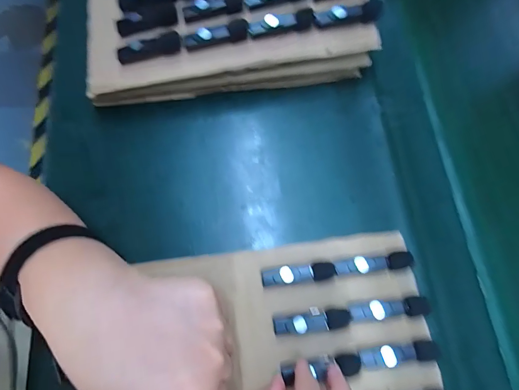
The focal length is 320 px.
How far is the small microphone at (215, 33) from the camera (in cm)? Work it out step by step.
Edges: (183, 42), (248, 27)
True size across the line of sight ≈ 6.6 cm
Apparent size = sqrt((248 - 183)^2 + (42 - 27)^2) = 67 px
Distance from the camera = focal length * true size / apparent size = 320 * 6.6 / 67 = 31.5 cm
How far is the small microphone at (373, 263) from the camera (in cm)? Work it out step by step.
Edges: (334, 268), (413, 258)
True size across the line of sight ≈ 7.0 cm
Apparent size = sqrt((413 - 334)^2 + (268 - 258)^2) = 80 px
Distance from the camera = focal length * true size / apparent size = 320 * 7.0 / 80 = 28.0 cm
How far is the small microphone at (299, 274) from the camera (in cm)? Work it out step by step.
Edges: (261, 277), (335, 269)
True size across the line of sight ≈ 6.7 cm
Apparent size = sqrt((335 - 261)^2 + (277 - 269)^2) = 74 px
Distance from the camera = focal length * true size / apparent size = 320 * 6.7 / 74 = 29.0 cm
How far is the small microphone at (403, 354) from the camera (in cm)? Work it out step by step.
Edges: (360, 360), (438, 350)
True size across the line of sight ≈ 6.4 cm
Apparent size = sqrt((438 - 360)^2 + (360 - 350)^2) = 79 px
Distance from the camera = focal length * true size / apparent size = 320 * 6.4 / 79 = 25.9 cm
